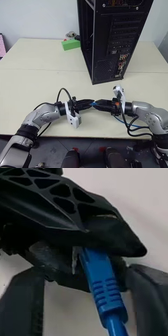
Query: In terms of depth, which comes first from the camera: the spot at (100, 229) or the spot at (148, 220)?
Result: The spot at (100, 229)
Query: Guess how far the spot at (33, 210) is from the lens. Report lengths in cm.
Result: 13.5 cm
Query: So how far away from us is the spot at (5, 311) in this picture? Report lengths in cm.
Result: 7.3 cm
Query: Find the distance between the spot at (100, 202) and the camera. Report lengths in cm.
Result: 13.4 cm
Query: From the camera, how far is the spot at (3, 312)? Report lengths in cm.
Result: 7.3 cm
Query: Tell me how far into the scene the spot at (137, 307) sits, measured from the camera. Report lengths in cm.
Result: 9.5 cm
